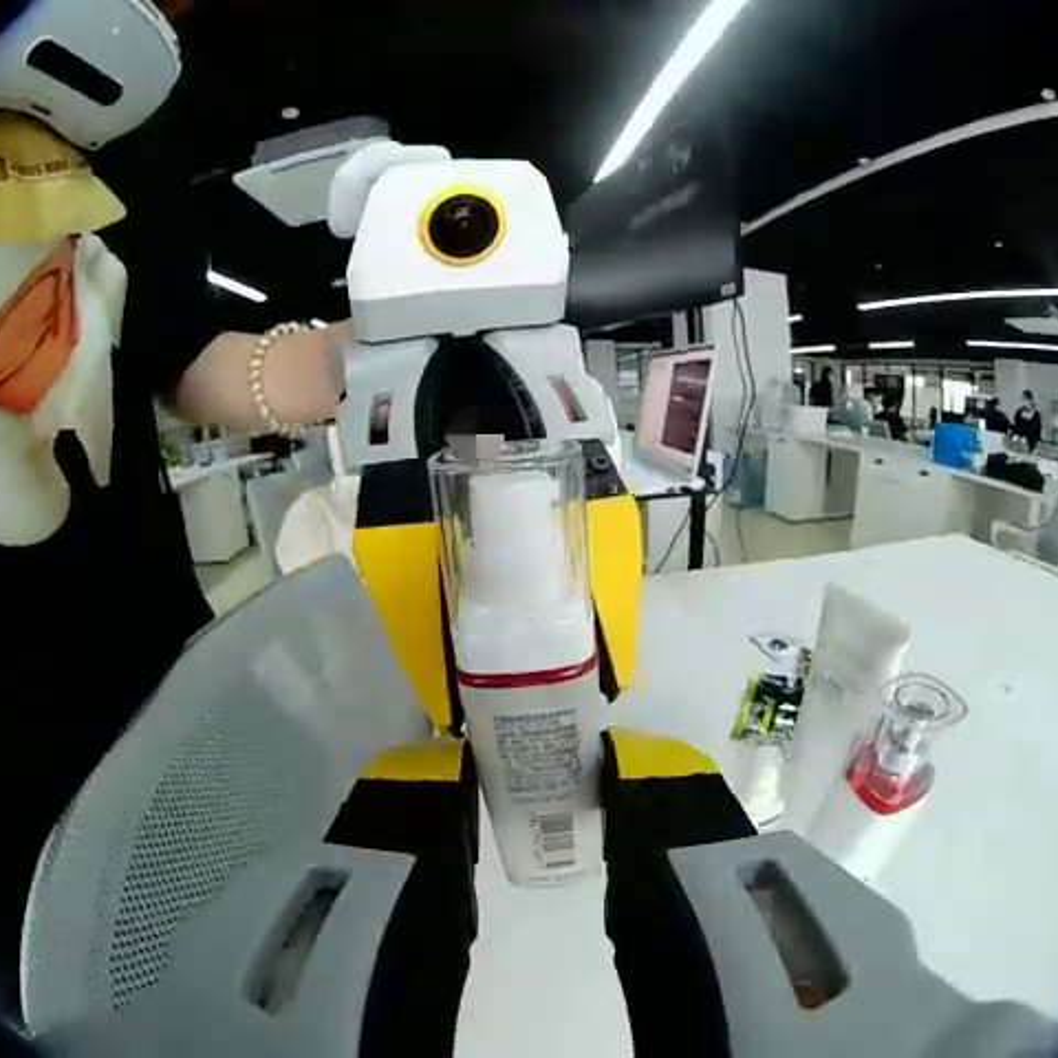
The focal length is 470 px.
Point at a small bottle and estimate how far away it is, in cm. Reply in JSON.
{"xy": [510, 501], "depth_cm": 7.8}
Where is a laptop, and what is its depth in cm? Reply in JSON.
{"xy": [675, 395], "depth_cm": 84.5}
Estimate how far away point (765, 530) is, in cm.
331.9
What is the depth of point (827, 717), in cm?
18.6
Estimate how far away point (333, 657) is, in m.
0.336
